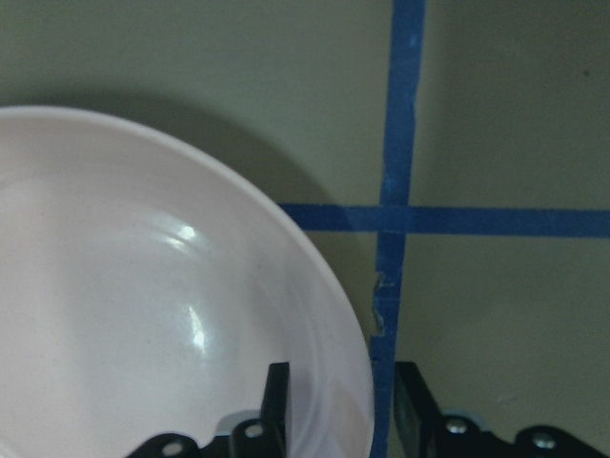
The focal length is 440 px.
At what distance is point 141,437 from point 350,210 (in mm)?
127

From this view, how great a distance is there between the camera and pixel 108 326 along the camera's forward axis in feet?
0.554

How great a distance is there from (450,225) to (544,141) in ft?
0.132

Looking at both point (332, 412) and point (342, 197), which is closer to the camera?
point (342, 197)

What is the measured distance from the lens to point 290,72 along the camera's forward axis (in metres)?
0.141

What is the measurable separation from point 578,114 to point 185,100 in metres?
0.127

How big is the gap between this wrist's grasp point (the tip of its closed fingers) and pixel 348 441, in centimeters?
2.6

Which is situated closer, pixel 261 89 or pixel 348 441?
pixel 261 89

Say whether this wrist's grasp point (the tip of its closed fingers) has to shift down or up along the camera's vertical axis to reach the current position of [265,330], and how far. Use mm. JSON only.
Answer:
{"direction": "up", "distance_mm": 20}

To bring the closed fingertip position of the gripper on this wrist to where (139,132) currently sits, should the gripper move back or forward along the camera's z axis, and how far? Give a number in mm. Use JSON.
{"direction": "back", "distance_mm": 24}

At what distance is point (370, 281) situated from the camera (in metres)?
0.162

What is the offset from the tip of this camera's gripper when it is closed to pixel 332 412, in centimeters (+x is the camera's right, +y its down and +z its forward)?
(-0.3, 1.4, 1.4)

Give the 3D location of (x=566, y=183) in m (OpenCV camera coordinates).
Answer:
(0.087, -0.016, 0.148)

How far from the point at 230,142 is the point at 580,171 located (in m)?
0.117

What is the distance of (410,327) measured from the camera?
0.167 m

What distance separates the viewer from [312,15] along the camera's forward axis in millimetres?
136

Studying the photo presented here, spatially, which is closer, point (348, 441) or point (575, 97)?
point (575, 97)

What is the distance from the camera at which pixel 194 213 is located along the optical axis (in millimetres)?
154

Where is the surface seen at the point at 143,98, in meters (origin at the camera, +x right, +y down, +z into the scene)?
(-0.054, -0.043, 0.146)

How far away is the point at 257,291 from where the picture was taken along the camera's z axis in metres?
0.163

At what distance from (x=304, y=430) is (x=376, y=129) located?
123 mm

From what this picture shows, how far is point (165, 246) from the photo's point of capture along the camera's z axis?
0.523 ft

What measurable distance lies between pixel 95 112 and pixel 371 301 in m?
0.117

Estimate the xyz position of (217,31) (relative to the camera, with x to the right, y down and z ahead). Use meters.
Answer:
(-0.028, -0.063, 0.138)

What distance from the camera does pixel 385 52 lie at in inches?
5.44
